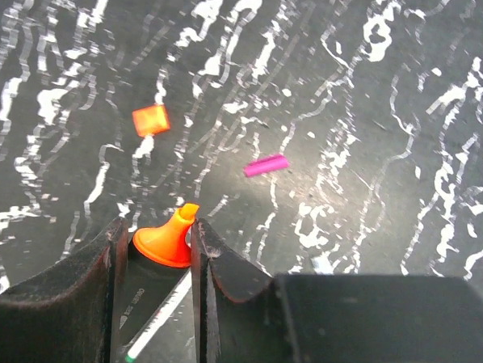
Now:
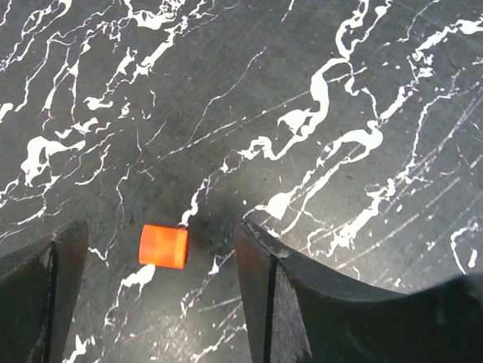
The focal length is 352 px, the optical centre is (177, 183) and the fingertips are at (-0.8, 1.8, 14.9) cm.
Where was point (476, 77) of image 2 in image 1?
out of view
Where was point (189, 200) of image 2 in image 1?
[157, 88]
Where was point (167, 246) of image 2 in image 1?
[153, 119]
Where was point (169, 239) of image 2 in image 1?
[152, 114]
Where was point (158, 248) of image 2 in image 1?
[148, 122]
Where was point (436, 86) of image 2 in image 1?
out of view
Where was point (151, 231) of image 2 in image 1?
[139, 113]
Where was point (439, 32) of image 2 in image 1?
out of view
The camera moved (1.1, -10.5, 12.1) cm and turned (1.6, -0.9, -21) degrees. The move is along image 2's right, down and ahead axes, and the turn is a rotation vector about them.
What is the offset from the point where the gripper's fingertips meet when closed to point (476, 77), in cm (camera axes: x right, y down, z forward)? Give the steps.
Match in image 1: out of view, so can't triangulate
Depth ≈ 23.1 cm
Right of the camera ≈ 19.9 cm
Down from the camera ≈ -7.1 cm
Offset = (right, down, depth) − fingertips = (19.9, -7.1, 23.1) − (-0.8, 1.8, 14.9) = (20.7, -8.9, 8.2) cm
If I closed now, would that point be between the fingertips? no
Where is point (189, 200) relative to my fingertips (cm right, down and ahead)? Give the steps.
Match in image 1: (157, 88)
Lens distortion: small
Corrected for the turn = (157, 88) rotated by (-1.6, 0.9, 21) degrees = (196, 98)
Shift in y = 98 − 200 = -102 px
Pixels from centre = 98 − 183 = -85 px
Depth = (focal length × move down − pixels from centre × move ahead) ÷ shift = (352 × (-10.5) − (-85) × 12.1) ÷ (-102) = (-3696 − (-1028.5)) ÷ (-102) = -2667.5 ÷ (-102) = 26.2 cm
Right of the camera = (x − centre x) × depth ÷ focal length = (189 − 177) × 26.2 ÷ 352 = 0.9 cm
Down from the camera = (y − centre y) × depth ÷ focal length = (200 − 183) × 26.2 ÷ 352 = 1.3 cm
Offset = (right, down, depth) − fingertips = (0.9, 1.3, 26.2) − (-0.8, 1.8, 14.9) = (1.7, -0.5, 11.3) cm
If I closed now, would that point be between the fingertips? no
